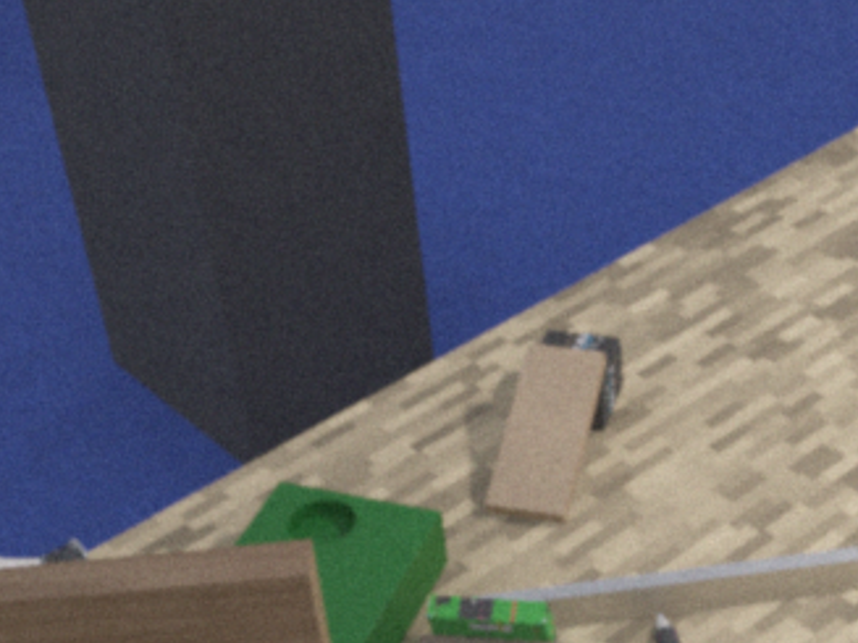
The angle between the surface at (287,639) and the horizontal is 90 deg.
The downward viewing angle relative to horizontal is 34 deg.
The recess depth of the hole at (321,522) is 0.012 m.
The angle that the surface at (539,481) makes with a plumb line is 66 deg.
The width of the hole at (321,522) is 0.042 m.
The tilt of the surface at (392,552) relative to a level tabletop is 0 deg.
